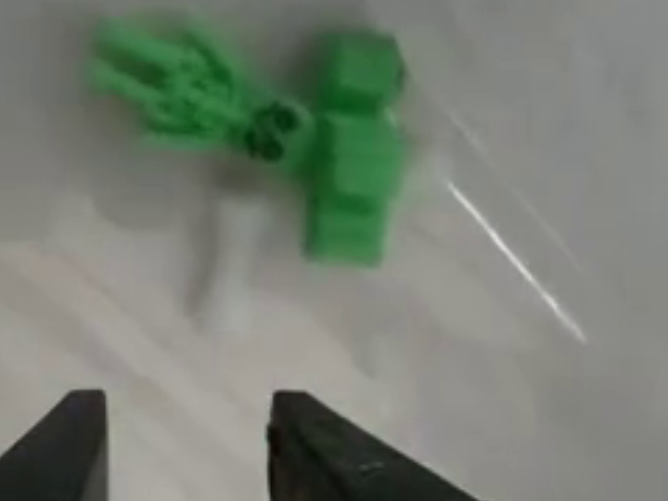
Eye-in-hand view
please estimate depth for the spot at pixel column 237, row 482
0.164 m
please estimate depth for the spot at pixel column 9, row 410
0.144 m
please estimate depth for the spot at pixel column 293, row 190
0.148 m
please estimate depth for the spot at pixel column 418, row 288
0.163 m
